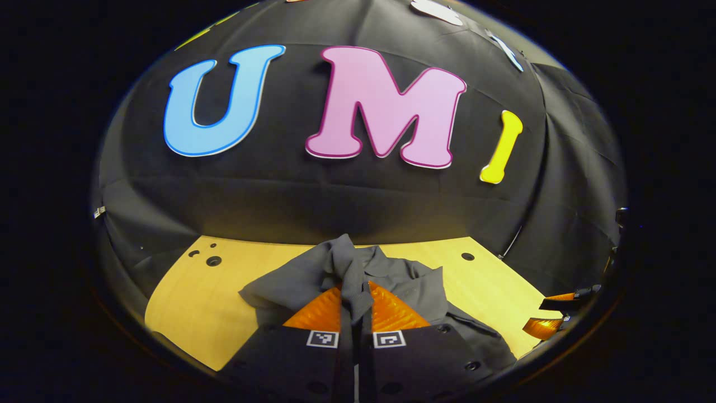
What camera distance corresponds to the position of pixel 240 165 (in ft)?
1.143

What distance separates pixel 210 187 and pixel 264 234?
0.765 feet

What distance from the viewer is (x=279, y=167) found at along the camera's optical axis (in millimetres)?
374

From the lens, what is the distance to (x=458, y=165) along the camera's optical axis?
1.475 ft

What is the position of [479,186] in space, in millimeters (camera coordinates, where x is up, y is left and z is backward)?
(78, -426, -514)

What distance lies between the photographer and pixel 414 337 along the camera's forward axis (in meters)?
0.060

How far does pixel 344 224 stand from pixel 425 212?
254mm

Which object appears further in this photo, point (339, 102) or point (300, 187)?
point (300, 187)

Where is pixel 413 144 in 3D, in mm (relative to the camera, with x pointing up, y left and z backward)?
(167, -133, -388)

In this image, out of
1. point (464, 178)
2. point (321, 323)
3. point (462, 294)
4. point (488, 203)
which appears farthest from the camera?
point (488, 203)

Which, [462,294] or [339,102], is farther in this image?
[462,294]

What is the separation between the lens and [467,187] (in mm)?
504

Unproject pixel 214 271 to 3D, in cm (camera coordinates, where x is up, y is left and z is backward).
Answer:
(-20.7, 39.8, -35.0)

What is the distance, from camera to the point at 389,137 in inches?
14.61

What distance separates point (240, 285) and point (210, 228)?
0.267m

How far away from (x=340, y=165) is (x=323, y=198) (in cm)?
10.6

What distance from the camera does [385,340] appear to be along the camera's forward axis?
0.200ft

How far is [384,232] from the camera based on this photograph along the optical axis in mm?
550

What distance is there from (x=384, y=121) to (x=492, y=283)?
0.605 m

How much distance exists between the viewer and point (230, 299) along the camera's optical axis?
28.4 cm

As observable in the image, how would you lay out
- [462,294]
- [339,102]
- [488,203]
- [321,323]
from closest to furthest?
[321,323] → [339,102] → [462,294] → [488,203]

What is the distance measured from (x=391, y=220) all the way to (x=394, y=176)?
0.531 feet

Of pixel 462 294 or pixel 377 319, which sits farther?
pixel 462 294
